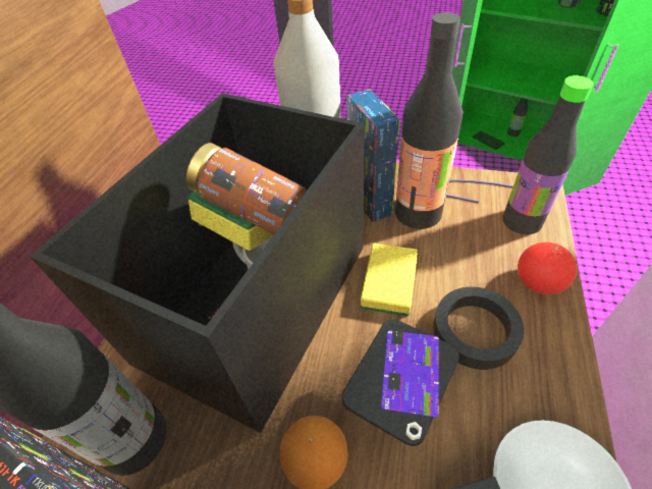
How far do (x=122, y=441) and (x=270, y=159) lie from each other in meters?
0.38

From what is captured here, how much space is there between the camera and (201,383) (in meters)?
0.43

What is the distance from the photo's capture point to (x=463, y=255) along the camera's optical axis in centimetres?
63.0

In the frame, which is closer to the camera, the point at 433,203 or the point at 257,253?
the point at 257,253

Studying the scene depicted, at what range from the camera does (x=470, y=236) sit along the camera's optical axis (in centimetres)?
65.3

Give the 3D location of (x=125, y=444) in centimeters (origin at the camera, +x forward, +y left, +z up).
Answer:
(41.5, 19.7, -19.7)

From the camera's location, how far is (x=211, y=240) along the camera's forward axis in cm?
61.6

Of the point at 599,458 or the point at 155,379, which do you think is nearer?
the point at 599,458

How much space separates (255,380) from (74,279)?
0.618ft

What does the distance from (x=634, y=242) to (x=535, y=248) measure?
4.647 ft

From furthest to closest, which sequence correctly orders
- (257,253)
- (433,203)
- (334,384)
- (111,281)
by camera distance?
(433,203) → (257,253) → (334,384) → (111,281)

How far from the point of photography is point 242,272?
630 millimetres

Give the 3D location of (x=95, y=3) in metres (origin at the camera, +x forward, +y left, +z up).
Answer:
(0.686, 0.374, 0.391)

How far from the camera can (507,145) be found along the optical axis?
206.4 cm

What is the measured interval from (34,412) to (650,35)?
1.78m

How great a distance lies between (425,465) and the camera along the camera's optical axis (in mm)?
448

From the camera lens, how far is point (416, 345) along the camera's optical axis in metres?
0.45

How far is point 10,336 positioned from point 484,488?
389 millimetres

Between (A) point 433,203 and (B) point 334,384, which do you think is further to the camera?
(A) point 433,203

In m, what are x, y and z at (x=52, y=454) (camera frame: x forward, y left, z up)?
(0.287, 0.185, -0.143)

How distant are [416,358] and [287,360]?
0.15 meters

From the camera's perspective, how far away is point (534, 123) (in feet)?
7.01

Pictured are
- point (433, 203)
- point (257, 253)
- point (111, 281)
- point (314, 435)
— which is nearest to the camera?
point (314, 435)
